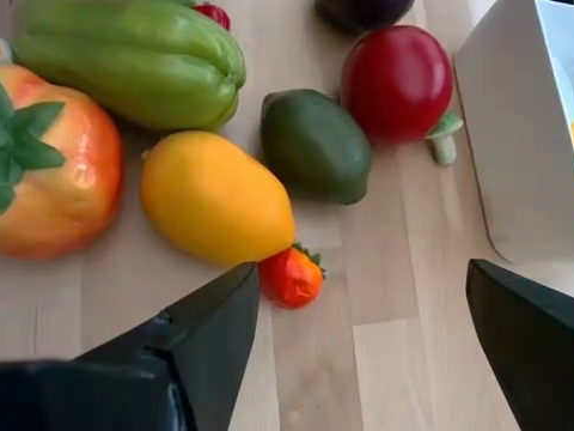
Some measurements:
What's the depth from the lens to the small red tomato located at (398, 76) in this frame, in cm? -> ~22.0 cm
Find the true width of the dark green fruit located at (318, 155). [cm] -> ~6.0 cm
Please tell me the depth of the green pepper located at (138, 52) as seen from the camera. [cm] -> ~15.9 cm
